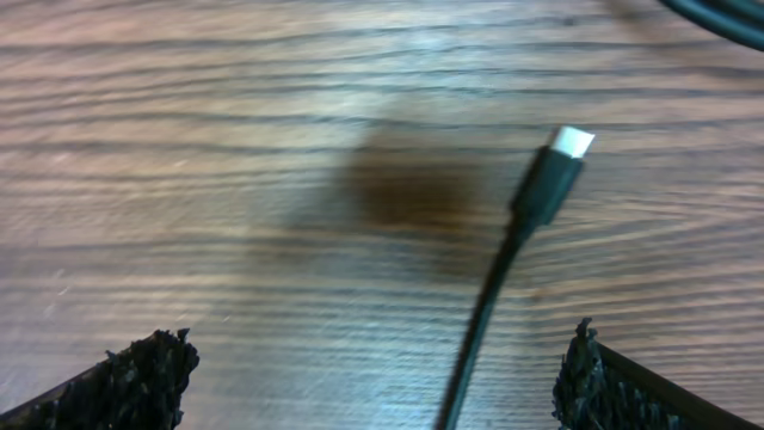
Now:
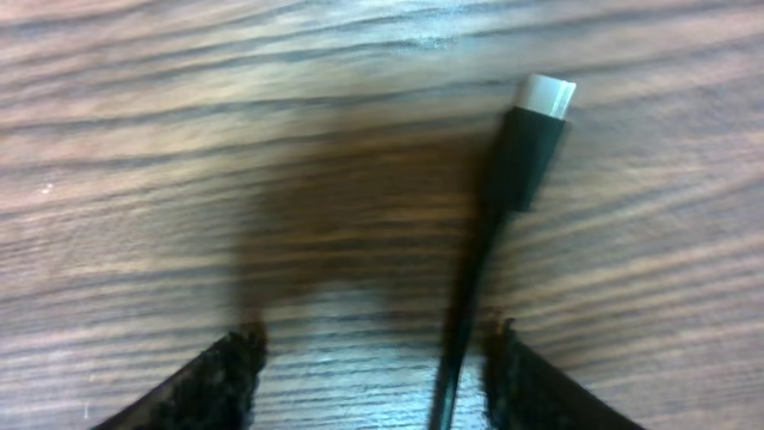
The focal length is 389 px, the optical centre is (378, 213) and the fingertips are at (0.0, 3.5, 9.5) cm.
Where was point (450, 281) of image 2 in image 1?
[483, 272]
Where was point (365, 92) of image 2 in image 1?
[436, 121]
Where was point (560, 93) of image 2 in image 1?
[581, 141]
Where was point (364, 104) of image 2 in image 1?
[434, 130]
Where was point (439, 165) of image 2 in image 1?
[484, 182]
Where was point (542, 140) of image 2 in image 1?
[565, 174]
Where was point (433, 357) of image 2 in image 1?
[459, 332]
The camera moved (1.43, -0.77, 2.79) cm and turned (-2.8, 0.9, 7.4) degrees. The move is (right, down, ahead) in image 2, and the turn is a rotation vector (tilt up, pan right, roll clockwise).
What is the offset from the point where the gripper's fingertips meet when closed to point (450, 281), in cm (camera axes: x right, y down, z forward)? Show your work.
Same point in image 1: (483, 272)
Lens distortion: small
With the camera's turn undone = (483, 272) rotated by (2.8, -0.9, -7.4) degrees = (481, 239)
Shift in y = 239 - 281 = -42 px
Pixels from centre = 239 - 213 = 26 px
Depth = (focal length * move down - pixels from centre * move ahead) / shift = (389 * (-0.77) - 26 * 2.79) / (-42) = (-299.53 - 72.54) / (-42) = -372.07 / (-42) = 8.9 cm
Right of the camera = (x - centre x) * depth / focal length = (450 - 378) * 8.9 / 389 = 1.6 cm
Down from the camera = (y - centre y) * depth / focal length = (281 - 213) * 8.9 / 389 = 1.6 cm
From the fingertips = (right, down, depth) - fingertips = (1.6, 1.6, 8.9) - (0.0, 3.5, 9.5) = (1.6, -1.9, -0.6) cm
Between the fingers? no
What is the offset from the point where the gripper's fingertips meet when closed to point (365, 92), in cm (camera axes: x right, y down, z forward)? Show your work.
Same point in image 1: (436, 121)
Lens distortion: small
With the camera's turn undone = (436, 121) rotated by (2.8, -0.9, -7.4) degrees = (417, 95)
Shift in x = 417 - 365 = 52 px
Pixels from centre = 417 - 378 = 39 px
Depth = (focal length * move right - pixels from centre * move ahead) / shift = (389 * 1.43 - 39 * 2.79) / 52 = (556.27 - 108.81) / 52 = 447.46 / 52 = 8.6 cm
Right of the camera = (x - centre x) * depth / focal length = (365 - 378) * 8.6 / 389 = -0.3 cm
Down from the camera = (y - centre y) * depth / focal length = (92 - 213) * 8.6 / 389 = -2.7 cm
From the fingertips = (right, down, depth) - fingertips = (-0.3, -2.7, 8.6) - (0.0, 3.5, 9.5) = (-0.3, -6.2, -0.9) cm
Between the fingers? no
